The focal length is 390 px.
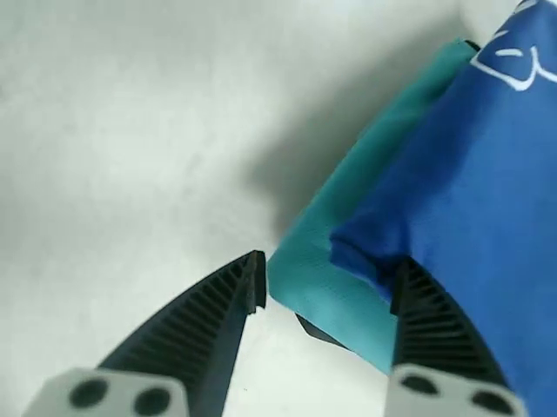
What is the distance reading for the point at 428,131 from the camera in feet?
0.48

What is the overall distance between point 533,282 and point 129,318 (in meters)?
0.20

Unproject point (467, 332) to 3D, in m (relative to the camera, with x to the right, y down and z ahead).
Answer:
(0.041, 0.028, 0.090)

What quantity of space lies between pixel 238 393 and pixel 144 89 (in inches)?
7.15

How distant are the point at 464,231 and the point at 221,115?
0.400ft

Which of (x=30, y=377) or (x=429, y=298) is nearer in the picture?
(x=429, y=298)

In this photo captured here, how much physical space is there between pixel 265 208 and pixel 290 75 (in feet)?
0.23

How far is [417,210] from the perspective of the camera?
0.14 m

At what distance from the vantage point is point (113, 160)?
0.636 feet

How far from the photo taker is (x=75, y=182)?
7.67 inches

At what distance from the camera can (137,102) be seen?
0.19m

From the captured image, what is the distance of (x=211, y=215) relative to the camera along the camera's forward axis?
207 millimetres

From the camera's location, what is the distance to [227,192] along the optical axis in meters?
0.20

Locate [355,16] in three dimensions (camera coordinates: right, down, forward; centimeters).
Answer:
(3.2, -9.2, 18.7)

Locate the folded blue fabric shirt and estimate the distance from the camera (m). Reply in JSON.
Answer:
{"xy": [470, 174], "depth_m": 0.140}

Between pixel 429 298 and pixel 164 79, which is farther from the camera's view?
pixel 164 79

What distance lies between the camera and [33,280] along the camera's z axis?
0.679 feet

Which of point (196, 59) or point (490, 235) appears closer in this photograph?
point (490, 235)
